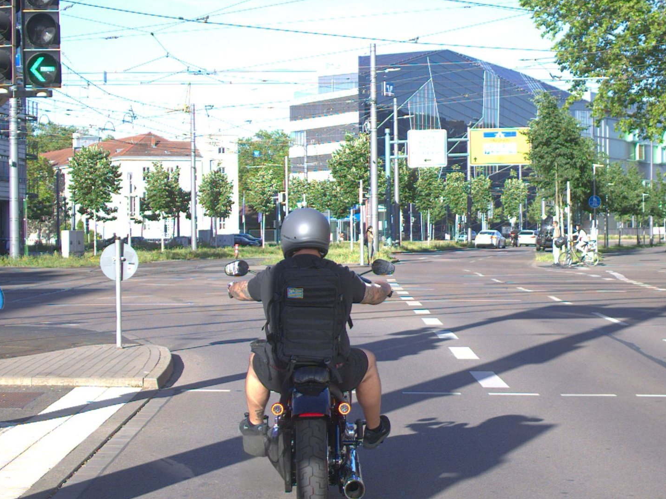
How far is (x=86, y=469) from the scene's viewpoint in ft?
31.8

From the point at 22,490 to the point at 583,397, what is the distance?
6607 millimetres

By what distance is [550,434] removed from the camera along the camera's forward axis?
11.7 meters

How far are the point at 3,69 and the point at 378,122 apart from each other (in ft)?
200

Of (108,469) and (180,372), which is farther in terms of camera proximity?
(180,372)

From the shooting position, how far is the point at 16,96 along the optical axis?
36.1ft

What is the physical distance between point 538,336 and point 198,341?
4540 mm

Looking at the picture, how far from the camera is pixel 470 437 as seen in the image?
11388 millimetres

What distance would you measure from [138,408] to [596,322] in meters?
12.6

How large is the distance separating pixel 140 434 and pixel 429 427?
7.20ft

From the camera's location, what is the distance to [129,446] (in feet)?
35.1

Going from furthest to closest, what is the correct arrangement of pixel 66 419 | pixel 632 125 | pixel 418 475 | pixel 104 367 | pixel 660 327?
pixel 632 125 → pixel 660 327 → pixel 104 367 → pixel 66 419 → pixel 418 475

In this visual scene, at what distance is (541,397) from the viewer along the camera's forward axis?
14165 mm

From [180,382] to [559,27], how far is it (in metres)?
55.6

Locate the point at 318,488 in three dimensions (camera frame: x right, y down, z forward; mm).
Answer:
(-67, 1090, 7298)

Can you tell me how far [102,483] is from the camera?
9146 mm

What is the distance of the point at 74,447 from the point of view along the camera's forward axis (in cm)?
1059

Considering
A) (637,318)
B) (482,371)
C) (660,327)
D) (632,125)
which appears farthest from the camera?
(632,125)

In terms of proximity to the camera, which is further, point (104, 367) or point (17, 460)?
point (104, 367)

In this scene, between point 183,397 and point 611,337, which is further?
point 611,337

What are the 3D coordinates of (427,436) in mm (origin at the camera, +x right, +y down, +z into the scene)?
(682, 1343, 11437)

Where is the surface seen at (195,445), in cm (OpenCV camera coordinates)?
(-94, 133, 1089)

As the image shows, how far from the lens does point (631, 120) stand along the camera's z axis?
215 ft
